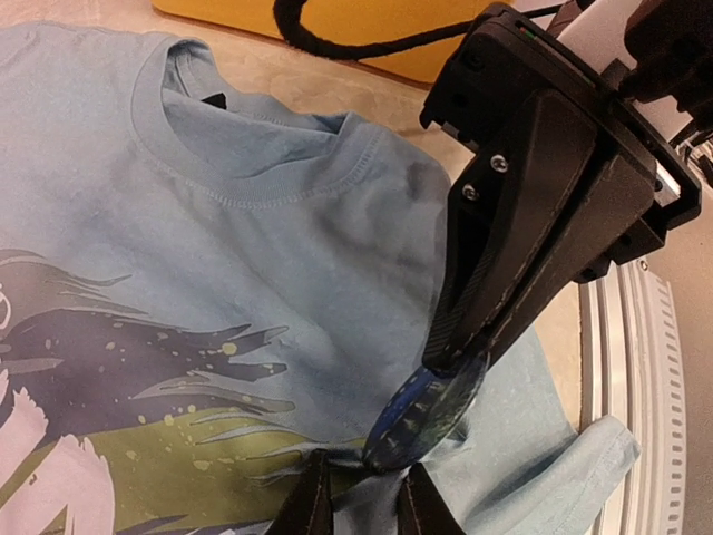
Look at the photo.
Prompt: Has the spot seen at (423,416) got more than 4 centimeters of space between it and the camera?
Response: yep

Prompt: In three-dimensional space, how far apart are the clothing seen at (280,256) and the spot seen at (423,416)? In cm, please.
Response: ~11.5 centimeters

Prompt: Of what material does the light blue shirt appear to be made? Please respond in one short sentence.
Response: The shirt appears to be made of soft knitted fabric.

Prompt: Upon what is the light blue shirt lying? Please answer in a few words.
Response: A pale beige surface

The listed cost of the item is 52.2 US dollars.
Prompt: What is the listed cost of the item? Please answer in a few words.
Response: 52.2 US dollars

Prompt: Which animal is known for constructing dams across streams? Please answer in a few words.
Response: The beaver

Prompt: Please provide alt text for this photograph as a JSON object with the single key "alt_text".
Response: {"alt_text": "A black robotic gripper above a light blue shirt with a printed design, laid on a pale surface."}

